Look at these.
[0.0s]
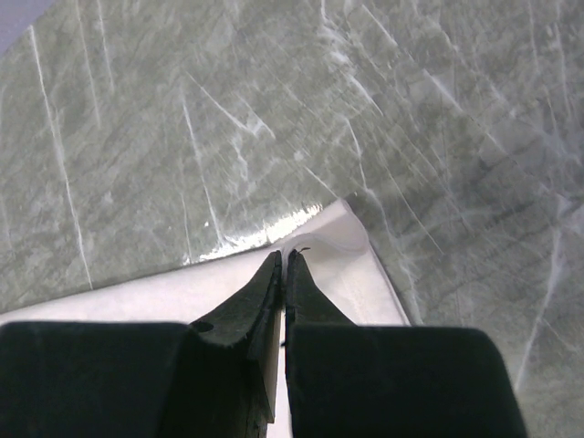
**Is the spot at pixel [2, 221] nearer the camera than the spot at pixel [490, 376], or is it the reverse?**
The spot at pixel [490, 376], it seems.

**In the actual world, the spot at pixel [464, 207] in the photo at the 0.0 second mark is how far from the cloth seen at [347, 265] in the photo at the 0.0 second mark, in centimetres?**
roughly 6.5 centimetres

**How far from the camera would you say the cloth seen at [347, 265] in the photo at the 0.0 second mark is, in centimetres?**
Depth: 19.4 centimetres.

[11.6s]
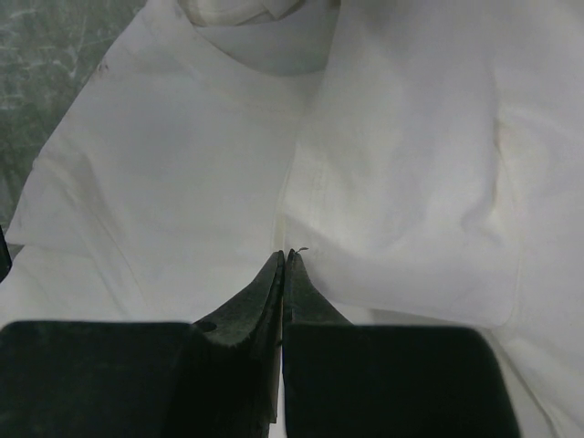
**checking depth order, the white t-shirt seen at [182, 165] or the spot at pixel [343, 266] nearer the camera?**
Pretty sure it's the spot at pixel [343, 266].

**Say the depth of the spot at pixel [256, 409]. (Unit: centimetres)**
About 6.6 centimetres.

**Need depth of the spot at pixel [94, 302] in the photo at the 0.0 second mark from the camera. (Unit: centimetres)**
I'd estimate 26.2 centimetres.

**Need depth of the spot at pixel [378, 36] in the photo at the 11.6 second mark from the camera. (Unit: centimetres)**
Somewhere near 15.9 centimetres.

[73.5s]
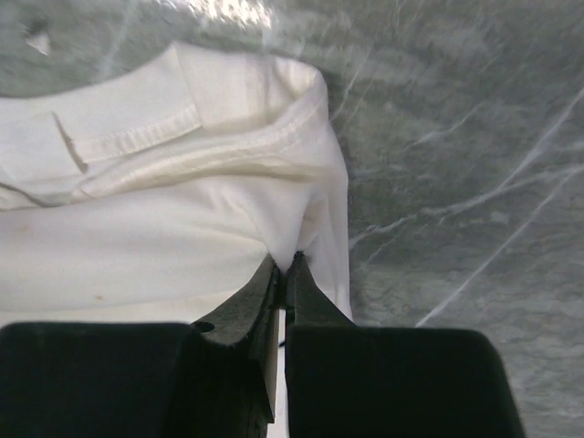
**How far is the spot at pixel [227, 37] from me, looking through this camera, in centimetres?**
Around 13.4 centimetres.

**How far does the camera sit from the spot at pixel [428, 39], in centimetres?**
Maybe 13.0 centimetres.

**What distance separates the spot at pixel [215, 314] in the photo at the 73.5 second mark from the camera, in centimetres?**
It's about 8.4 centimetres away.

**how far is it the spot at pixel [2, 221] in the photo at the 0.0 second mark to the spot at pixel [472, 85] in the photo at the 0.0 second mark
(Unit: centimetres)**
About 34.5 centimetres.

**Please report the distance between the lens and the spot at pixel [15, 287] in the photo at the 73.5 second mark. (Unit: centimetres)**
Depth: 16.7 centimetres.

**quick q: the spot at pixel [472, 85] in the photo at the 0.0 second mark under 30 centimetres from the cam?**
Yes.

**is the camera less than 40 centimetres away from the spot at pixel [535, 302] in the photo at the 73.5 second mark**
Yes.

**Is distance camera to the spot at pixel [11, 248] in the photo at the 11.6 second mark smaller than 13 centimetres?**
No.

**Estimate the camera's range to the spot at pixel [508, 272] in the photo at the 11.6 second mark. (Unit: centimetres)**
The depth is 17.2 centimetres.

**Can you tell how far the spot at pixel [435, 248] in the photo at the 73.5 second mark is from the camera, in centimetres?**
I'd estimate 16.6 centimetres.

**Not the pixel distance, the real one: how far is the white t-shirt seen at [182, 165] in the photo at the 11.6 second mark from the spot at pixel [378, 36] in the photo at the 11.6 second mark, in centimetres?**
14.8 centimetres or so.

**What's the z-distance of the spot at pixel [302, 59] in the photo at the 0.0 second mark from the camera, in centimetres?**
About 18.7 centimetres.

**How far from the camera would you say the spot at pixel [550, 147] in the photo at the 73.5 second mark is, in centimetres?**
Roughly 14.3 centimetres from the viewpoint.

